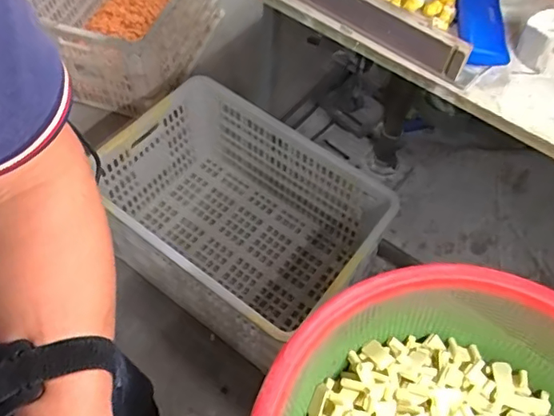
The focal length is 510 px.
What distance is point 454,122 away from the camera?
55.51 inches

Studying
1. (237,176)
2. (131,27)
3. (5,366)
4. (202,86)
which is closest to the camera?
(5,366)

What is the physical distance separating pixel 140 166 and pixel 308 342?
0.93 metres

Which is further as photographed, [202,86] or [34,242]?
[202,86]

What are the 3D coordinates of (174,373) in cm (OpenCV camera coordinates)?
(-23.2, 37.5, 117.3)

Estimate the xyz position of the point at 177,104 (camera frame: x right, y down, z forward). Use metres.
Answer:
(-0.248, -0.258, 1.277)

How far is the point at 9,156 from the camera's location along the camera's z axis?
11.13 inches

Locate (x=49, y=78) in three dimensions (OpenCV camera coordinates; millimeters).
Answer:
(-128, -73, 291)

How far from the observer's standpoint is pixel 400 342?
0.62 meters

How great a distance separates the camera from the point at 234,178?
4.821 ft

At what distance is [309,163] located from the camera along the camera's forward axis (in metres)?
1.22

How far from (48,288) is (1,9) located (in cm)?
15.4

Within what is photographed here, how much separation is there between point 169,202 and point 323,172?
1.514 ft

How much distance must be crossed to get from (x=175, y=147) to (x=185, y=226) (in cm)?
21.5

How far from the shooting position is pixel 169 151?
4.434 feet

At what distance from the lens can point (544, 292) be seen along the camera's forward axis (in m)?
0.55

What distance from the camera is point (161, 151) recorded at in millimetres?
1342

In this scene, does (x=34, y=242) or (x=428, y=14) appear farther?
(x=428, y=14)

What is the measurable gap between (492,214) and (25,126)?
130.1 centimetres

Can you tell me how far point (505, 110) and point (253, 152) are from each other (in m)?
0.84

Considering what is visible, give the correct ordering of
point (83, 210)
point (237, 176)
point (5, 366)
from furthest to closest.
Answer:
1. point (237, 176)
2. point (83, 210)
3. point (5, 366)

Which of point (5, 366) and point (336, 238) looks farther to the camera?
point (336, 238)

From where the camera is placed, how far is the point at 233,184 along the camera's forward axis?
146.3 centimetres
